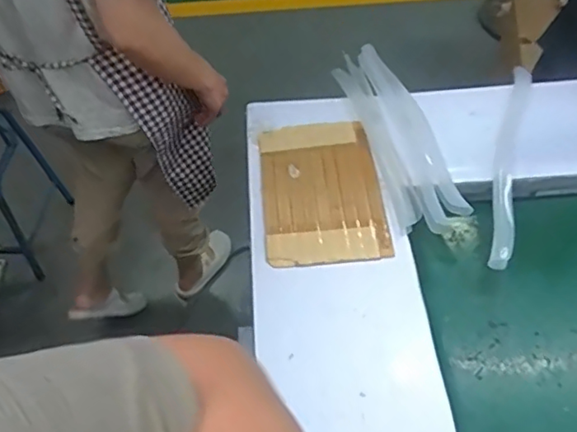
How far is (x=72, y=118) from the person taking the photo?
1.102 m

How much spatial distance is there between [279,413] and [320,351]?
1.708 ft

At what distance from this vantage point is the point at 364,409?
0.743m

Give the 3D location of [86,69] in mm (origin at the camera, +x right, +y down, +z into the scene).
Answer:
(-352, -255, 1007)

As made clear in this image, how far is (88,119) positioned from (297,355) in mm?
623

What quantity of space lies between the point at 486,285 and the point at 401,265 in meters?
0.155

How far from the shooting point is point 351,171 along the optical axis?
101.0cm

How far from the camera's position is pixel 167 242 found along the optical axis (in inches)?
61.57

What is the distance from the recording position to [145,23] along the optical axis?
2.681 feet

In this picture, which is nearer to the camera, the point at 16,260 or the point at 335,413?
the point at 335,413

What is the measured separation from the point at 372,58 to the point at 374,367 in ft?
2.182

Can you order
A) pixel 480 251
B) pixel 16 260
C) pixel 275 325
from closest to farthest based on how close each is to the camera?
pixel 275 325 → pixel 480 251 → pixel 16 260

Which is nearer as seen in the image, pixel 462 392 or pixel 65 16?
pixel 462 392

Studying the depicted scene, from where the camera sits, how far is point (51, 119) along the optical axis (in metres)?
1.122

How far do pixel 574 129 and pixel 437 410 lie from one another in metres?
0.626

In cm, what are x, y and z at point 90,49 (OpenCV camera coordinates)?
(-33.3, -27.9, 97.1)

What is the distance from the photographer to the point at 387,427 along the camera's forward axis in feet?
2.388

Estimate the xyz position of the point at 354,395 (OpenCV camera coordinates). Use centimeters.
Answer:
(8.6, 23.4, 75.5)

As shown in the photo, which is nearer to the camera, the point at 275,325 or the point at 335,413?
the point at 335,413

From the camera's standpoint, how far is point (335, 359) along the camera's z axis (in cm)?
79.1

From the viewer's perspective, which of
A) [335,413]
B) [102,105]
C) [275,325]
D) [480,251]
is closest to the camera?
[335,413]

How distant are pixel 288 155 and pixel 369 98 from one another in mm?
216

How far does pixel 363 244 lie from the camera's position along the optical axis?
91.2cm
